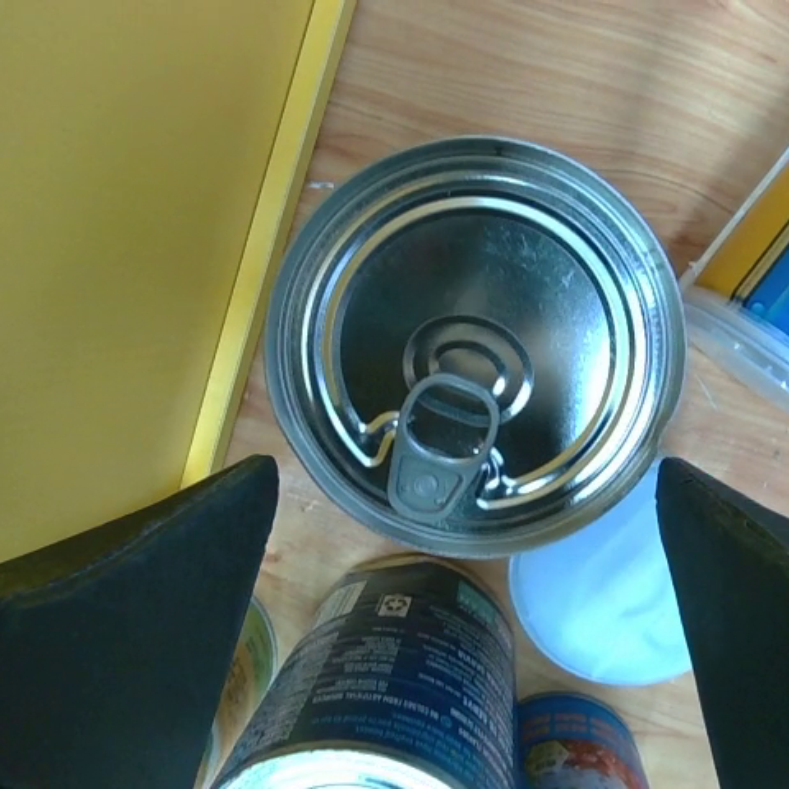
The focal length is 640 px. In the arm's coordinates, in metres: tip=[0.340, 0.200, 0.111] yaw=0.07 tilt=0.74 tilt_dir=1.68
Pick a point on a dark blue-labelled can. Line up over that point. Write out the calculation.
Dark blue-labelled can: pixel (574, 743)
Going straight down, the gripper lands at: (464, 474)
Error right in the picture ~ 0.036 m
Error up in the picture ~ -0.118 m
Picture right, in the arm's axes = (cos(yaw), sin(yaw)) = (cos(0.07), sin(0.07)) = (0.998, 0.070)
Picture up, in the arm's axes = (-sin(yaw), cos(yaw)) = (-0.070, 0.998)
Move = error right * picture right + error up * picture up = 0.036 * (0.998, 0.070) + (-0.118) * (-0.070, 0.998) = (0.044, -0.115) m
Goal = tip + move = (0.340, 0.200) + (0.044, -0.115) = (0.384, 0.085) m
Distance to move = sqrt(0.044**2 + (-0.115)**2) = 0.123 m
Lined up already (within 0.02 m)? 0.123 >= 0.02, so no
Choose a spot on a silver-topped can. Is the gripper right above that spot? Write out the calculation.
Silver-topped can: pixel (475, 336)
Going straight down, the gripper lands at: (464, 474)
Error right in the picture ~ 0.003 m
Error up in the picture ~ 0.033 m
Picture right, in the arm's axes = (cos(yaw), sin(yaw)) = (cos(0.07), sin(0.07)) = (0.998, 0.070)
Picture up, in the arm's axes = (-sin(yaw), cos(yaw)) = (-0.070, 0.998)
Move = error right * picture right + error up * picture up = 0.003 * (0.998, 0.070) + 0.033 * (-0.070, 0.998) = (0.001, 0.033) m
Goal = tip + move = (0.340, 0.200) + (0.001, 0.033) = (0.341, 0.233) m
Distance to move = sqrt(0.001**2 + 0.033**2) = 0.033 m
Lined up (within 0.02 m)? 0.033 >= 0.02, so no
